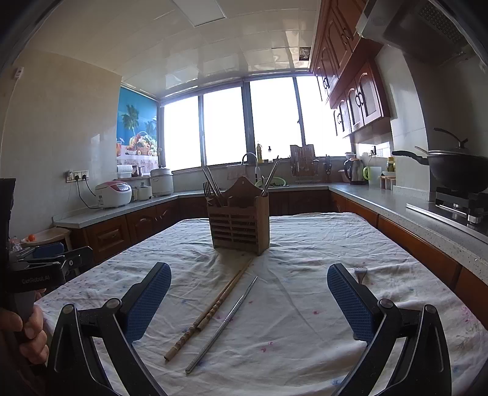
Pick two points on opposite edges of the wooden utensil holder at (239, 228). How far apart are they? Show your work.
True span: about 15.7 cm
Edge pixels: (211, 233), (269, 223)
Span in the image = sqrt((269 - 211)^2 + (233 - 223)^2) = 59 px
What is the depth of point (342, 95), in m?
1.38
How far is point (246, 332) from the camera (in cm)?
20.0
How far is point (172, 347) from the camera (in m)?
0.17
